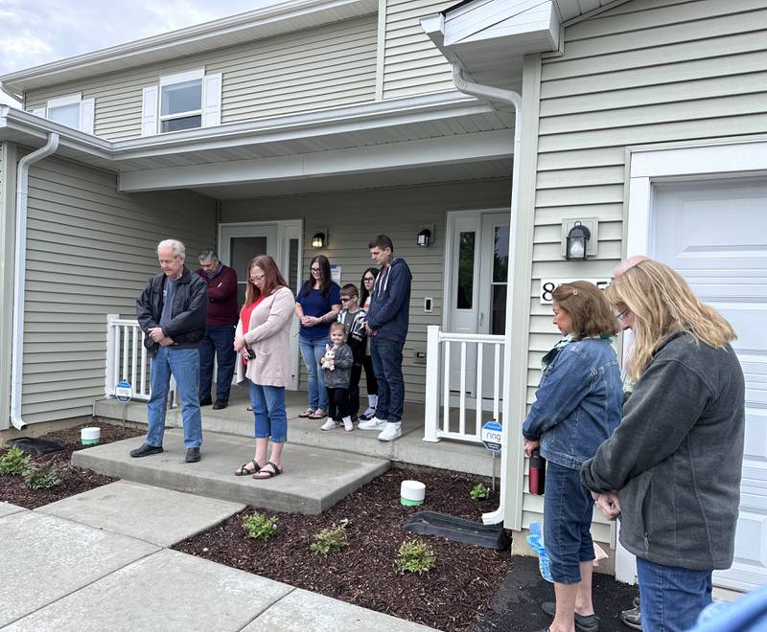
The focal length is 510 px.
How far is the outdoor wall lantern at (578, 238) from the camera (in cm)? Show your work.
Edges: (580, 221), (574, 260)
True size ≈ 21.3 cm
Size in pixels = √((580 - 574)² + (260 - 221)²) = 39 px
Depth = focal length · true size / size in pixels = 510 · 21.3 / 39 = 278.5 cm
